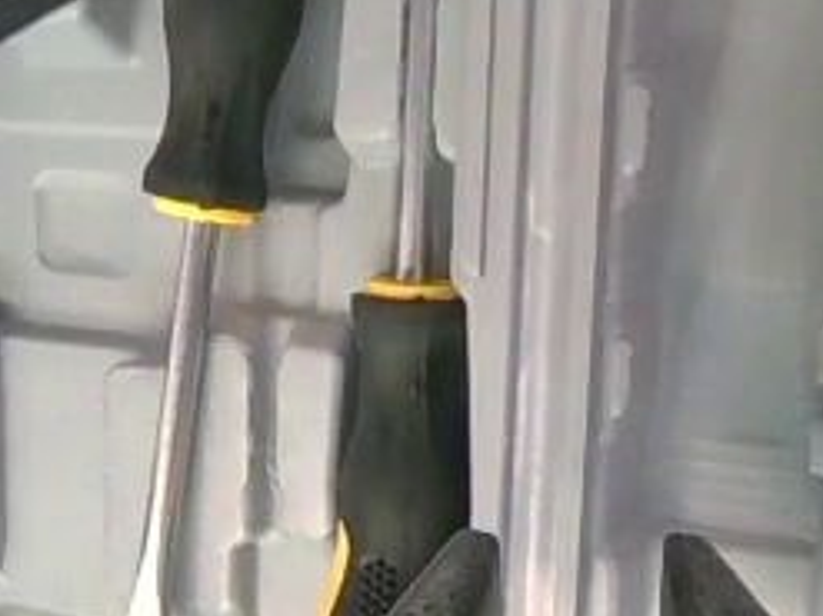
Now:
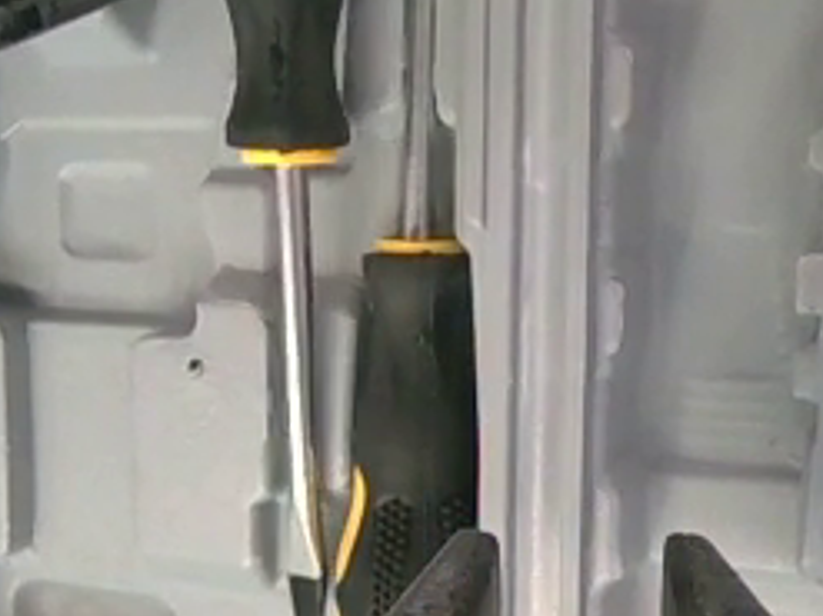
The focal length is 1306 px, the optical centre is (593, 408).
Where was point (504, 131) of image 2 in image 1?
[507, 173]
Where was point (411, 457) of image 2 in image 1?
[397, 515]
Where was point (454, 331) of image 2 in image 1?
[447, 382]
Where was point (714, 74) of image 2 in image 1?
[737, 114]
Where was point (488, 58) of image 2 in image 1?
[492, 91]
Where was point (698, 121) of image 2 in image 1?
[718, 164]
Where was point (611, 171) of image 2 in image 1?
[622, 221]
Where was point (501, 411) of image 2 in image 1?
[495, 471]
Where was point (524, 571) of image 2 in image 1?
out of view
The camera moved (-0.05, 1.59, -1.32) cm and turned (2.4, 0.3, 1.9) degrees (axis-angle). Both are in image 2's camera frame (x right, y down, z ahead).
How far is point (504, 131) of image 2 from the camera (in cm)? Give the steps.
Match in image 1: (507, 173)
Lens distortion: small
Without the rotation = (507, 173) rotated by (-2.4, -0.3, -1.9) degrees = (494, 232)
Parallax in y = 232 - 131 = 101 px
Pixels from centre = 232 - 408 = -176 px
Depth = (focal length · move down - pixels from centre · move ahead) / parallax = (1306 · 1.59 - (-176) · (-1.32)) / 101 = (2076.54 - 232.32) / 101 = 1844.22 / 101 = 18.3 cm
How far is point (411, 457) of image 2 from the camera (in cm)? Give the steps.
Match in image 1: (397, 515)
Lens distortion: small
Without the rotation = (397, 515) rotated by (-2.4, -0.3, -1.9) degrees = (394, 577)
Parallax in y = 577 - 457 = 120 px
Pixels from centre = 577 - 408 = 169 px
Depth = (focal length · move down - pixels from centre · move ahead) / parallax = (1306 · 1.59 - 169 · (-1.32)) / 120 = (2076.54 - (-223.08)) / 120 = 2299.62 / 120 = 19.2 cm
